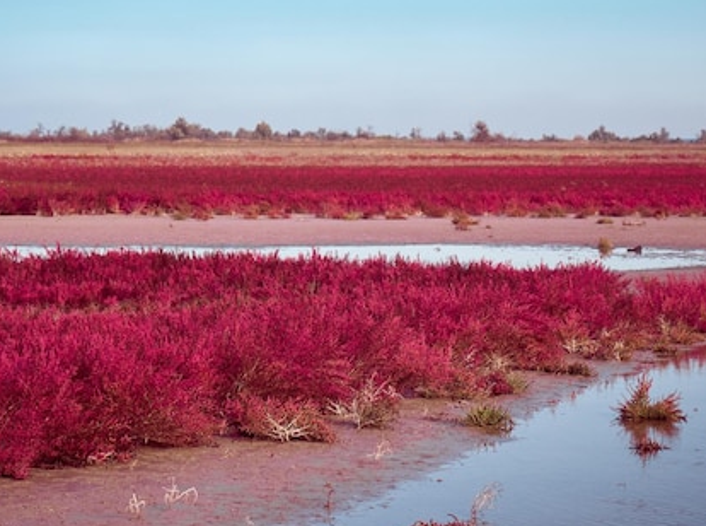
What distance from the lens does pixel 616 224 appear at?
3535cm

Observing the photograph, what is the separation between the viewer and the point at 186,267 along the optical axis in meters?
16.4

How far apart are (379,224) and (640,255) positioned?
9.22 m

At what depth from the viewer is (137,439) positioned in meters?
8.99

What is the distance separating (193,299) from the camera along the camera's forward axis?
15.0m

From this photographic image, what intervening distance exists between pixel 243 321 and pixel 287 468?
2.55 meters

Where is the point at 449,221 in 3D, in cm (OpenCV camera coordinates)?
(268, -117, 3541)

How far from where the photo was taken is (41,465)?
330 inches

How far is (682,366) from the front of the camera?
43.7ft

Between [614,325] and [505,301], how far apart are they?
6.12 feet

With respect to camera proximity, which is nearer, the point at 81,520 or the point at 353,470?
the point at 81,520

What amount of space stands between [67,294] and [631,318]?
6675mm

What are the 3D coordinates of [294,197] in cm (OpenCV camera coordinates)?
(-183, -204, 3922)

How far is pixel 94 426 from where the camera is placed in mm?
8411

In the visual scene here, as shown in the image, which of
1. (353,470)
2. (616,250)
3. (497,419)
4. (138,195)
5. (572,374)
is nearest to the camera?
(353,470)

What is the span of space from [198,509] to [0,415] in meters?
1.60

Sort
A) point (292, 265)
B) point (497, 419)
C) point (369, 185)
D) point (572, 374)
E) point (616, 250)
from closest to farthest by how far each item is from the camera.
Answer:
point (497, 419), point (572, 374), point (292, 265), point (616, 250), point (369, 185)

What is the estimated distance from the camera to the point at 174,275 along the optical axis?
16.0m

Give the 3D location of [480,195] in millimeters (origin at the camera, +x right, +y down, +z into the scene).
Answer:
(4109, -2182, 41142)

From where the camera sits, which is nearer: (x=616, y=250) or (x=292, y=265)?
(x=292, y=265)

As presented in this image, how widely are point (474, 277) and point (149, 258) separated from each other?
177 inches

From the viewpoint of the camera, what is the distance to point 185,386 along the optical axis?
30.4 feet

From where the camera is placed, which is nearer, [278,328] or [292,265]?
[278,328]
